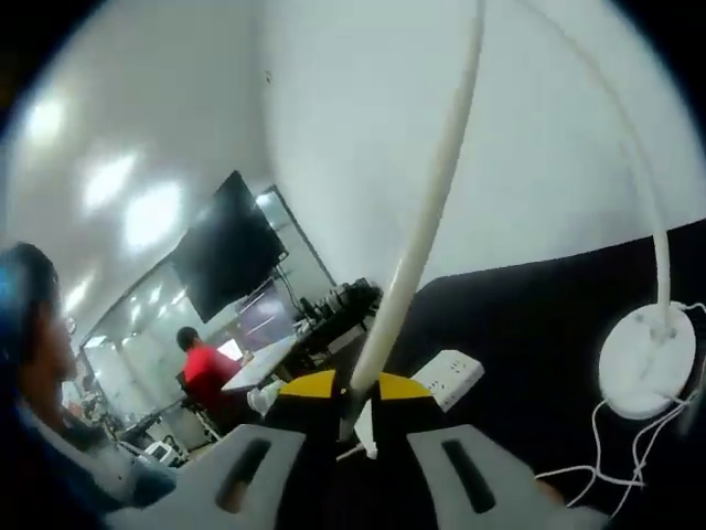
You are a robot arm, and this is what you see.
The camera depth at the spot at [308, 170] is 1.597 m.
From the spot at [308, 170] to the spot at [406, 193] it is 1.017 m.
Along the camera's viewing axis, the spot at [362, 116] is 0.786 m out.
Measured point to point, the spot at [362, 116] and the spot at [321, 71] are 0.355 m apart.
Measured point to point, the spot at [481, 193] and the spot at [207, 113] are 1.875 m apart.
The spot at [406, 193] sits 0.859 m from the camera.
